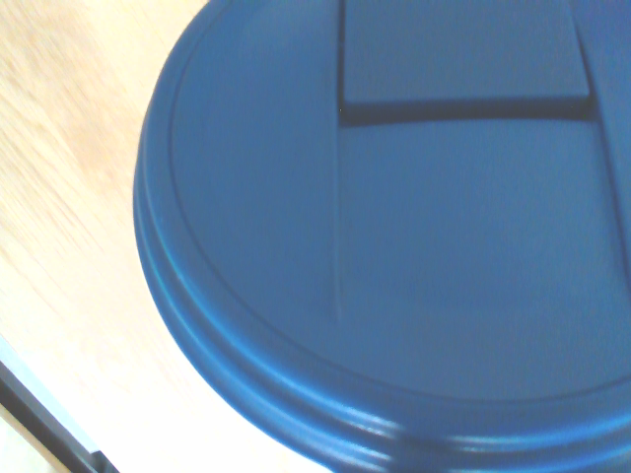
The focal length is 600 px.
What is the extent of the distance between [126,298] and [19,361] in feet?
0.273

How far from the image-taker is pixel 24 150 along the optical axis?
1.077 feet

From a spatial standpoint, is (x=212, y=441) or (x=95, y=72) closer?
(x=95, y=72)

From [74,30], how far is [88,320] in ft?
0.585

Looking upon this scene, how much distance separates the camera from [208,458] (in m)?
0.450

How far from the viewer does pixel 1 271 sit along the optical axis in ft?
1.176

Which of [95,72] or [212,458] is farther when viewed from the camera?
[212,458]

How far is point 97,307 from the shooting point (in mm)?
379

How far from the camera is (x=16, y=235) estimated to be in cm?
35.0

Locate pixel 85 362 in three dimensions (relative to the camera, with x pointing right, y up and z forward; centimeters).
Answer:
(-15.2, -8.6, 39.6)

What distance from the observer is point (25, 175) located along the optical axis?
33.5 centimetres

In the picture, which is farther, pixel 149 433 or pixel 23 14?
pixel 149 433

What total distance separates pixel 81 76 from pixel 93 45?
1.7 centimetres

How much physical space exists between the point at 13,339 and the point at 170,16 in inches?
8.86

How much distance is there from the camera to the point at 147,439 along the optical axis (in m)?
0.433

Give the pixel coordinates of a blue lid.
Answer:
(394, 247)

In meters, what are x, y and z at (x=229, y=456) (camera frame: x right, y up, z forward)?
(-0.066, -0.170, 0.452)

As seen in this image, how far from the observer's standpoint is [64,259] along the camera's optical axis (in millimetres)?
361
